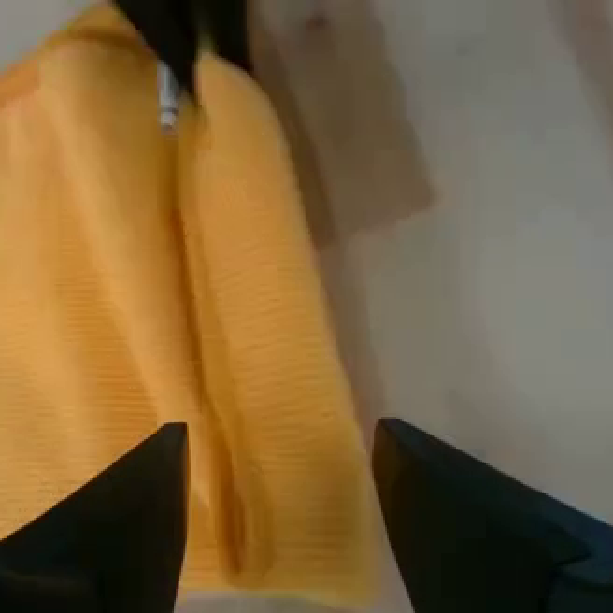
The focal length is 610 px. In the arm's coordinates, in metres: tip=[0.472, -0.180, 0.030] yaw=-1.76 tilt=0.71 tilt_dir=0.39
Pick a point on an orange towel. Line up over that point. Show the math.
Orange towel: at (73, 283)
Where the gripper would land: (308, 452)
Error right in the picture ≈ -0.069 m
Error up in the picture ≈ 0.049 m
Picture right, in the arm's axes = (cos(yaw), sin(yaw)) = (cos(-1.76), sin(-1.76)) = (-0.188, -0.982)
Picture up, in the arm's axes = (-sin(yaw), cos(yaw)) = (0.982, -0.188)
Move = error right * picture right + error up * picture up = -0.069 * (-0.188, -0.982) + 0.049 * (0.982, -0.188) = (0.061, 0.059) m
Target = tip + move = (0.472, -0.180) + (0.061, 0.059) = (0.533, -0.121) m
Distance to move = sqrt(0.061^2 + 0.059^2) = 0.085 m
Lined up already (within 0.02 m)? 0.085 >= 0.02, so no
